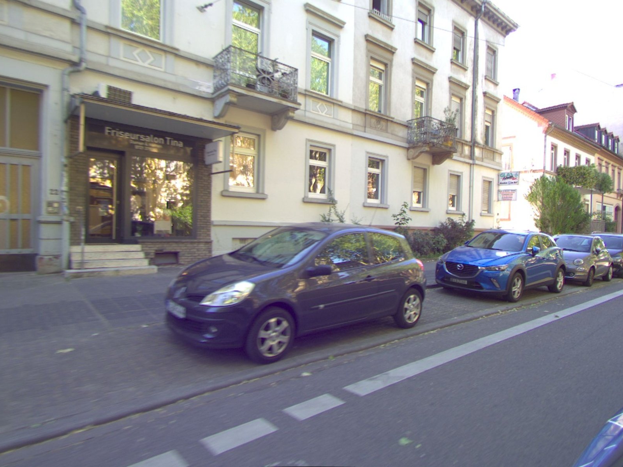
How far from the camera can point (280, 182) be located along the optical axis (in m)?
12.0

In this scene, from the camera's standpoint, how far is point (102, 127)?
8689 mm

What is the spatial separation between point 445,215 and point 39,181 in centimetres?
1558

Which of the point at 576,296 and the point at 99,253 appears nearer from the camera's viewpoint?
the point at 99,253

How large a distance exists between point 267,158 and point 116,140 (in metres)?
4.18

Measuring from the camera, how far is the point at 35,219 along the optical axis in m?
8.12

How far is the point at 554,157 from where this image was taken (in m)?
26.9

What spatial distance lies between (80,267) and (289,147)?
6733mm

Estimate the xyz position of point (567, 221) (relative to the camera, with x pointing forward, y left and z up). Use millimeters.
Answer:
(25465, -16798, 788)

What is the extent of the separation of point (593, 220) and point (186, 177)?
29294 mm

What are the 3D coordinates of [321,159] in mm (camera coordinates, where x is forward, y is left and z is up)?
(13225, -352, 2448)

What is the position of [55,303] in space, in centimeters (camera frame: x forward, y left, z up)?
(576, 381, -100)

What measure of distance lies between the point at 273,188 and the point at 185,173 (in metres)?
2.61

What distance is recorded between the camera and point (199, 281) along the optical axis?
4246mm

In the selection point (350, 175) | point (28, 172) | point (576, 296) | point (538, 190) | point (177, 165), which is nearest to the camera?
point (28, 172)

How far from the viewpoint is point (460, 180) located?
62.5ft

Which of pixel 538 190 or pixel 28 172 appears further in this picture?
pixel 538 190

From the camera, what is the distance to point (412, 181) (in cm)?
1631

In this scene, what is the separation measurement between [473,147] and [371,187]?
6.52 metres

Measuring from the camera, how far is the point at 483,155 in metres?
19.9

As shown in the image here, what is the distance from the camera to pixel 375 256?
537cm

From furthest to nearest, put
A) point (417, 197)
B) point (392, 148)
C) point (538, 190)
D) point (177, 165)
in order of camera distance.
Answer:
point (538, 190), point (417, 197), point (392, 148), point (177, 165)

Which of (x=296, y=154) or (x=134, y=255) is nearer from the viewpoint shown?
(x=134, y=255)
